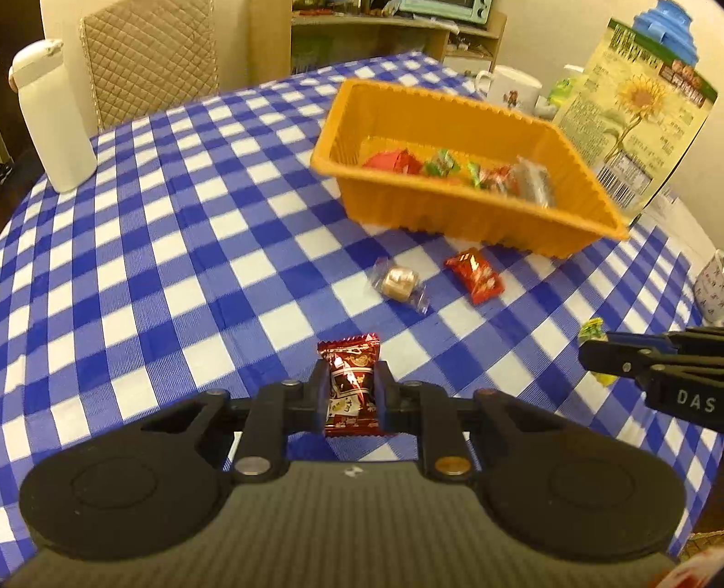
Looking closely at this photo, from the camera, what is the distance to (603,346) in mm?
158

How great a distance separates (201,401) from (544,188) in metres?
0.357

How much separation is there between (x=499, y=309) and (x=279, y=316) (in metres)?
0.162

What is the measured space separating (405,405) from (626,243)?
15.97 inches

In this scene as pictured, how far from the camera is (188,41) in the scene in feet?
2.403

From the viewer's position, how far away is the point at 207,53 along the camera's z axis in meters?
0.798

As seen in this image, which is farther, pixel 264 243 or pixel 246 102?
pixel 246 102

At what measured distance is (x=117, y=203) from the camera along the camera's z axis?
270 mm

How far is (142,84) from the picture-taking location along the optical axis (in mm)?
743

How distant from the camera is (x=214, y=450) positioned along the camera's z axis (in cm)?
7.3

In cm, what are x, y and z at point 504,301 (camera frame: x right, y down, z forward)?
(11.2, 0.6, 25.1)

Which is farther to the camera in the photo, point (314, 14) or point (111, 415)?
point (314, 14)

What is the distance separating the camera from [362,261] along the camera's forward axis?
0.258 meters

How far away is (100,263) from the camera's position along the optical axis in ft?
0.743

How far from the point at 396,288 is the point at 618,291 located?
244mm

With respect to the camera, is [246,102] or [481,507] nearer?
[481,507]

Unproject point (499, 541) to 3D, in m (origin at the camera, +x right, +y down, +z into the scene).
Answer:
(0.022, 0.039, 0.040)
